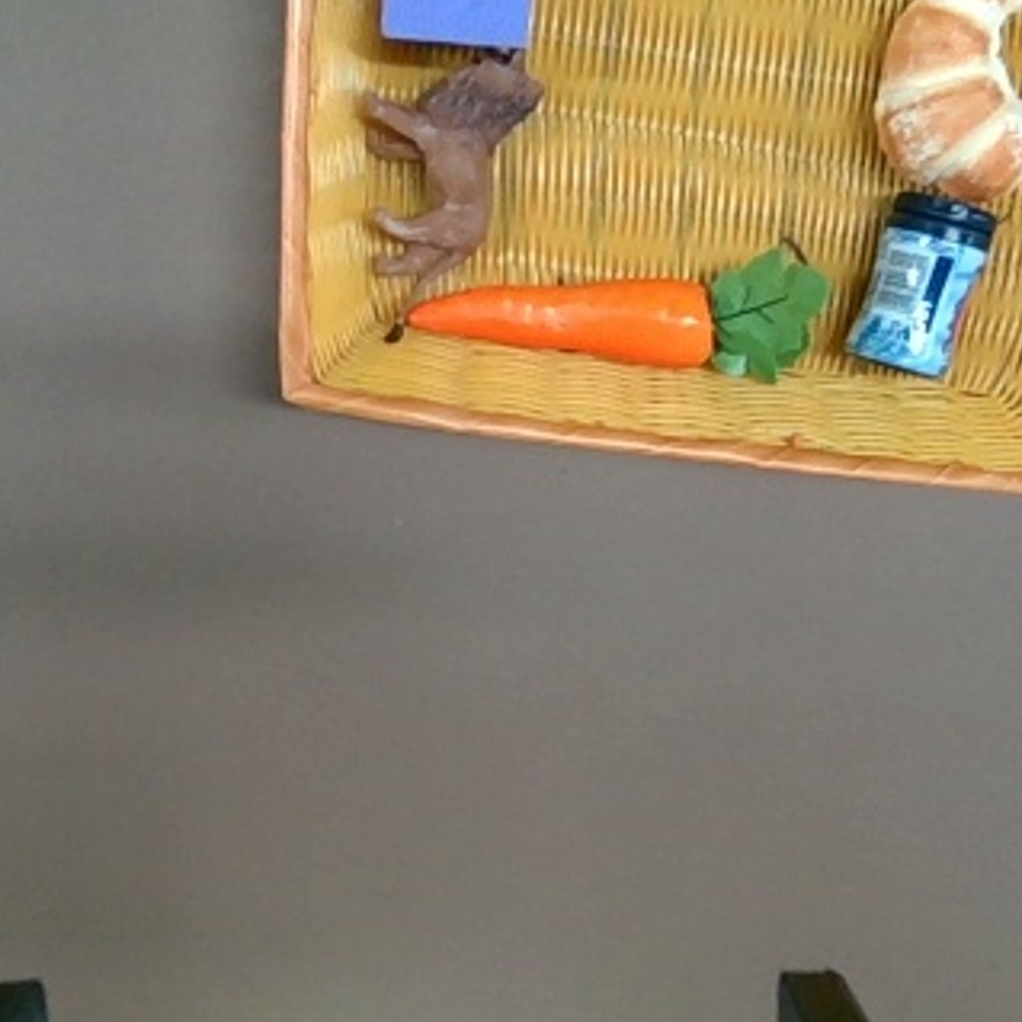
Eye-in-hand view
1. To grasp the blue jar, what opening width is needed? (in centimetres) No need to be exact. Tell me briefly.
4 cm
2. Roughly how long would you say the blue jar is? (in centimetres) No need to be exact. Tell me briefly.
Estimated 8 cm.
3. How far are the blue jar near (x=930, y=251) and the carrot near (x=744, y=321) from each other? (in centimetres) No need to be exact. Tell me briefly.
That's roughly 9 cm.
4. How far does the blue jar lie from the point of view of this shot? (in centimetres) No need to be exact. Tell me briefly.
Roughly 56 cm.
